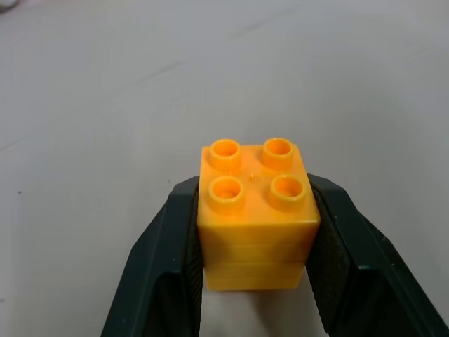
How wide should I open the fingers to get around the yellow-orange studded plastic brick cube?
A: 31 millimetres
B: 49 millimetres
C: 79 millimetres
A: 31 millimetres
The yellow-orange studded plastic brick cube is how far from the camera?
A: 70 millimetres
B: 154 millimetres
A: 70 millimetres
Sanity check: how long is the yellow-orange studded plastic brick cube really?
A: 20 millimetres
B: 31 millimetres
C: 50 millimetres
C: 50 millimetres
